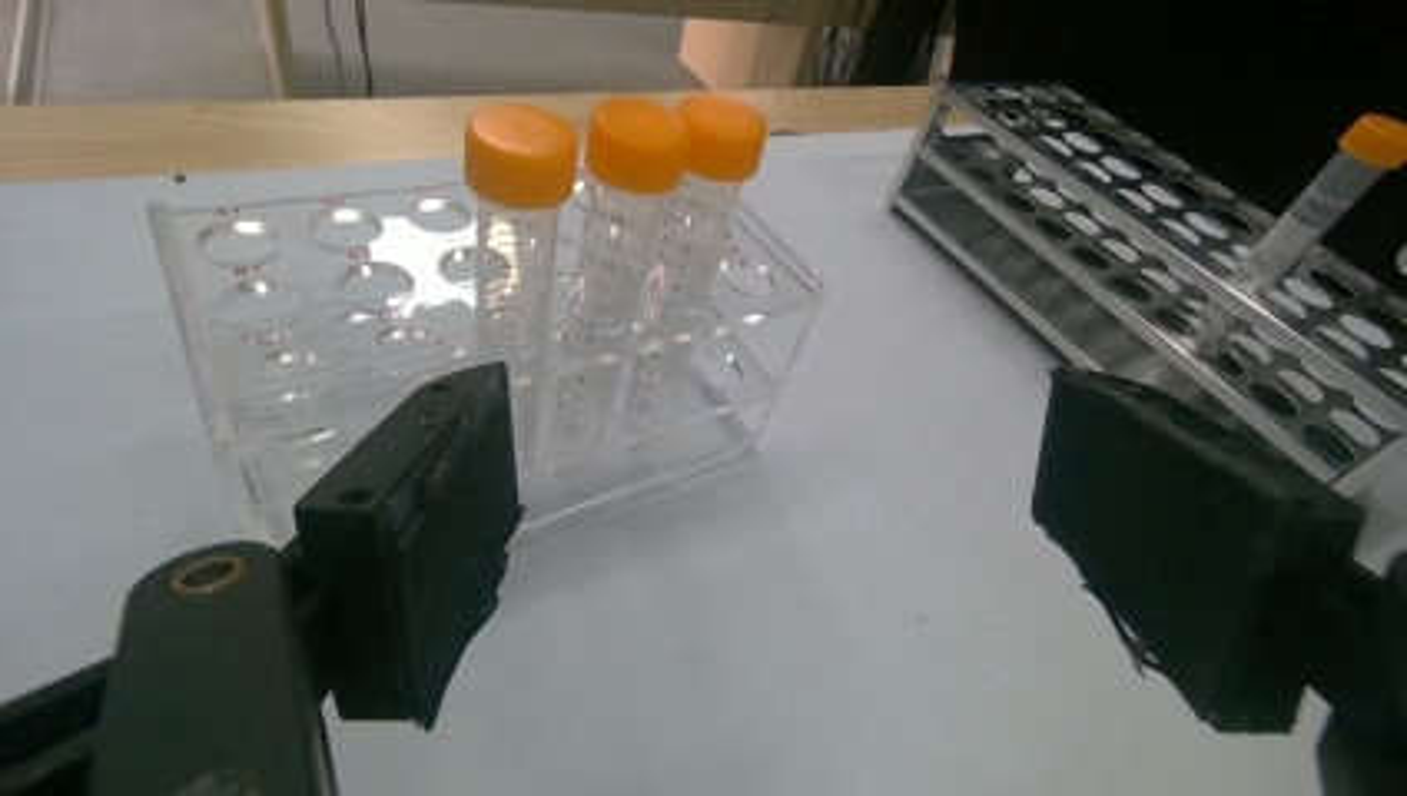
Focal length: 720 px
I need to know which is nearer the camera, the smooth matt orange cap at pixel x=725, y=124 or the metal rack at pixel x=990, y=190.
the smooth matt orange cap

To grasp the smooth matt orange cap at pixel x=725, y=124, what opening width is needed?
about 0.6 inches

